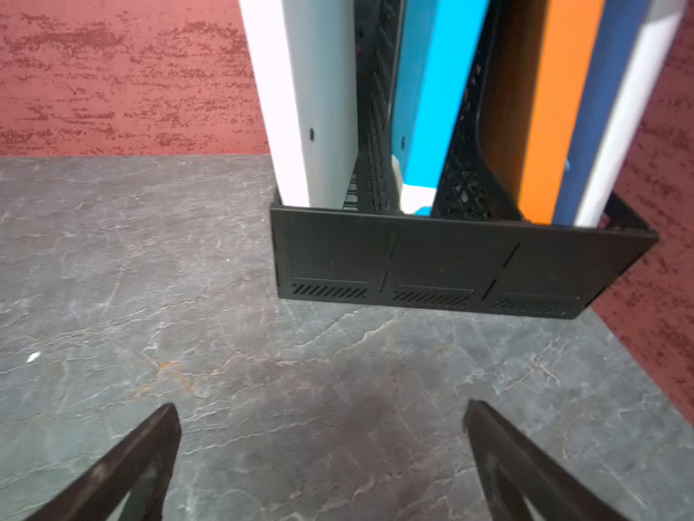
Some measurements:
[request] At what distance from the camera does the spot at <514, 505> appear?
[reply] 8.4cm
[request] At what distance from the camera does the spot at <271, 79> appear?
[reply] 15.0cm
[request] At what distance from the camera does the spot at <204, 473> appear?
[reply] 16.1cm
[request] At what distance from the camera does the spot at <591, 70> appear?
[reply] 15.5cm
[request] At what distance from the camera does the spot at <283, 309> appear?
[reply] 24.0cm
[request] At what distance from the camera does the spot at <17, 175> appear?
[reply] 32.0cm
